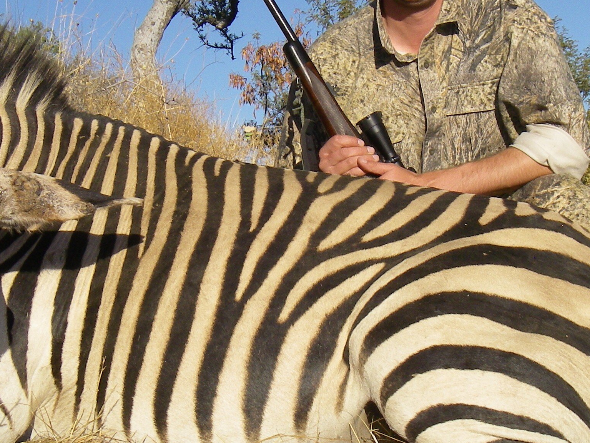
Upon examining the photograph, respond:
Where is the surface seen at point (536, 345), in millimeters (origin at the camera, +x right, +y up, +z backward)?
(736, -377, -2412)

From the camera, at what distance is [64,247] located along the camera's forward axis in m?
2.79

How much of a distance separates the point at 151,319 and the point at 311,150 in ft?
8.52

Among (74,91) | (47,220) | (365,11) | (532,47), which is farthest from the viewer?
(74,91)

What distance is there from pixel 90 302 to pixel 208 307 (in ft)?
1.44

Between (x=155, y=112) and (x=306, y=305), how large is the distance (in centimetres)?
521

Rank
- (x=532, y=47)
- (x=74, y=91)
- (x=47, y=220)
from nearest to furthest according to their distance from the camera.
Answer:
(x=47, y=220)
(x=532, y=47)
(x=74, y=91)

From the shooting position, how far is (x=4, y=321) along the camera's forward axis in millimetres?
2639

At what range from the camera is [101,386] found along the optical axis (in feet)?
9.05

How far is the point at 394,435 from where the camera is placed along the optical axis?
2.69 m

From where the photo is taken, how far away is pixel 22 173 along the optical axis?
246 cm

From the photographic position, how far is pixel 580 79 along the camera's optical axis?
16074mm

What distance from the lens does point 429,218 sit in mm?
2850

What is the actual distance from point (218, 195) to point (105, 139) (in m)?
0.56

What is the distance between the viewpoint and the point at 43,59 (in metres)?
3.27

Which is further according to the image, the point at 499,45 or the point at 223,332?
the point at 499,45

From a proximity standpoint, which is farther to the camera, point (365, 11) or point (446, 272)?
point (365, 11)

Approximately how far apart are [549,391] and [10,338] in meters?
1.77

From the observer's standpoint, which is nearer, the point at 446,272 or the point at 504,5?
the point at 446,272

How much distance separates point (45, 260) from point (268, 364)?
34.8 inches

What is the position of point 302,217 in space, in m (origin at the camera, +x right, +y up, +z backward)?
(0.03, 0.01, -2.92)

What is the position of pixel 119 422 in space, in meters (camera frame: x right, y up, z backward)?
(-0.63, -0.72, -2.75)

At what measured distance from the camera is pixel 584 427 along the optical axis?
2379 millimetres
